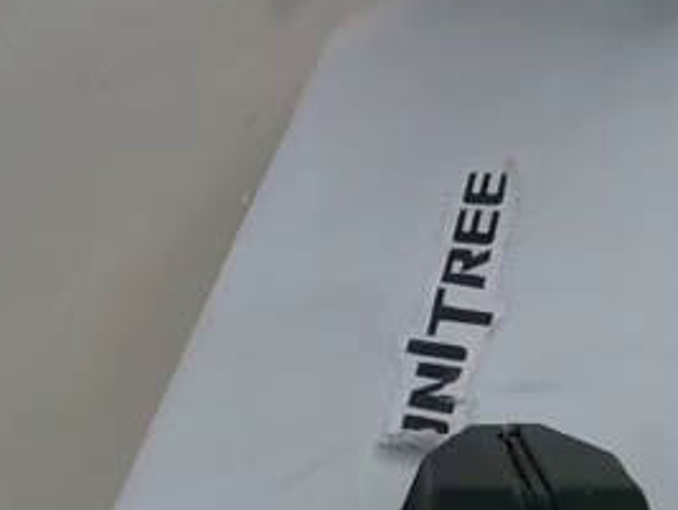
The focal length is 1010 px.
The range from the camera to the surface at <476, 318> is thirteen centimetres.
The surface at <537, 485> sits seven centimetres from the camera.
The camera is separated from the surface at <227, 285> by fifteen centimetres.
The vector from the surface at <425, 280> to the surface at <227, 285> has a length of three centimetres.
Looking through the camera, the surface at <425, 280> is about thirteen centimetres away.
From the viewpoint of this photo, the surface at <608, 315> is twelve centimetres away.
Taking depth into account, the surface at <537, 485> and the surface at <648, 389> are four centimetres apart.
